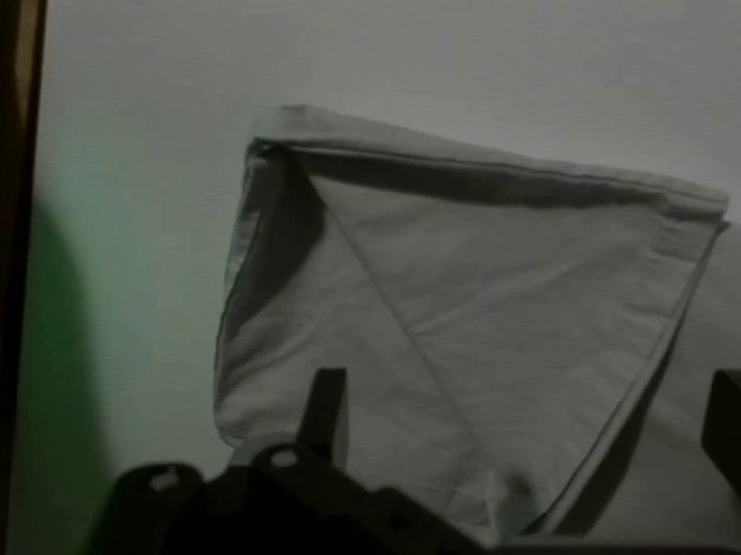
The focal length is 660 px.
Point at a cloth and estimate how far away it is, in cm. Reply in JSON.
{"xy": [476, 272], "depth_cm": 26.7}
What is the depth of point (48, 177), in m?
0.372
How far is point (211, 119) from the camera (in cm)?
31.2
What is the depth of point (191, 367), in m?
0.373
